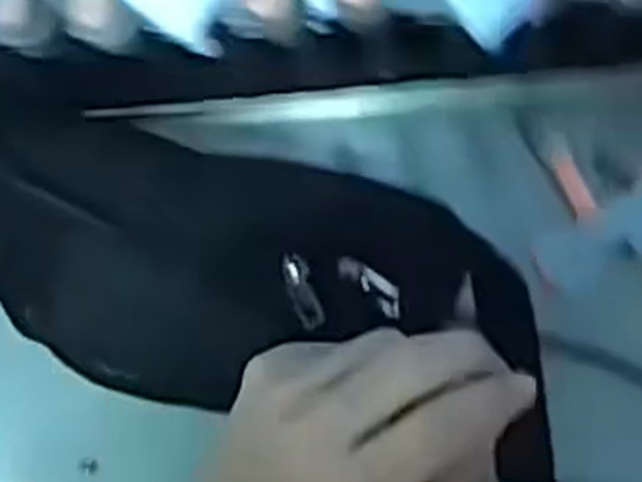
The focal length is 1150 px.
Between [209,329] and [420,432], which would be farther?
[209,329]

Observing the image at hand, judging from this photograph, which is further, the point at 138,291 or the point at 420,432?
the point at 138,291

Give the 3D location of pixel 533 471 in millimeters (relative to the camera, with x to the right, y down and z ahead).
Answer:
(115, 125, 634)

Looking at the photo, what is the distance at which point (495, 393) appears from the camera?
42.2 centimetres

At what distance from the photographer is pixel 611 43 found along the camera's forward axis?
0.613m

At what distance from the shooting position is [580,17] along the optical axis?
60.0cm

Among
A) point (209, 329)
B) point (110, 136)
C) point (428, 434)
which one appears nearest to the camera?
point (428, 434)

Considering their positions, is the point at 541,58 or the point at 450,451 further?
the point at 541,58

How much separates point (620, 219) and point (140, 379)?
274 millimetres

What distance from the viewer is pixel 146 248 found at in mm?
618

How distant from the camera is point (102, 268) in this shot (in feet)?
2.053

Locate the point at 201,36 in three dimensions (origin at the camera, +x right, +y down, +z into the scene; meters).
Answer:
(-0.045, -0.076, 0.428)

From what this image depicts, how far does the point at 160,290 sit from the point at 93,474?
0.444ft

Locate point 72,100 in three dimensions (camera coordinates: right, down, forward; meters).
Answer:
(-0.146, -0.083, 0.675)

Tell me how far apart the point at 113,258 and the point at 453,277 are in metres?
0.189

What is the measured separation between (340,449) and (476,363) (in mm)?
58

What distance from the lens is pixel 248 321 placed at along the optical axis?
2.007 ft

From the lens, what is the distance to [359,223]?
2.109 feet

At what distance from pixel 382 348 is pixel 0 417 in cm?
34.3

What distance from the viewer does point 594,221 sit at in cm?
62.9

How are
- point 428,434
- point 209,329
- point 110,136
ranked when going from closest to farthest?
point 428,434 < point 209,329 < point 110,136

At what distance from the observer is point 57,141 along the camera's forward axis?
0.659 meters

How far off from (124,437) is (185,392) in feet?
0.274
